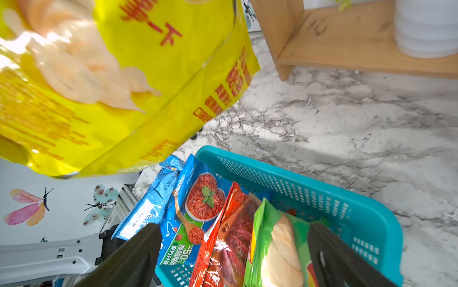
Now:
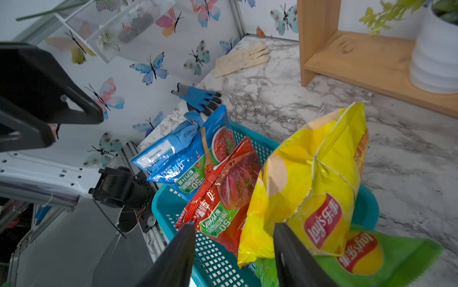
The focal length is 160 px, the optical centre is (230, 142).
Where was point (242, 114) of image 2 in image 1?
[228, 128]
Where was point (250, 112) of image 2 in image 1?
[235, 124]
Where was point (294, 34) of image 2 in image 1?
[259, 26]
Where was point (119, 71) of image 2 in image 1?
hidden
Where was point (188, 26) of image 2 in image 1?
hidden
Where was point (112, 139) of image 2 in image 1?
[106, 190]
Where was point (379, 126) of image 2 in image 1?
[376, 106]
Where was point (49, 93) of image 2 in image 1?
moved
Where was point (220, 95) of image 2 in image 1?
hidden
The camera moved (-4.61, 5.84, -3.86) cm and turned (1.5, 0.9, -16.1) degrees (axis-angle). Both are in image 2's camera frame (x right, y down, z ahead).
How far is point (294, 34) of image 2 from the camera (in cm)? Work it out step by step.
In image 1: (259, 26)
Lens distortion: small, but non-square pixels can throw off triangulation
Estimated depth ~ 62.5 cm
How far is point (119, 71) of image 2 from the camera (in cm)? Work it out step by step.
In image 1: hidden, so can't triangulate
Estimated depth ~ 58.2 cm
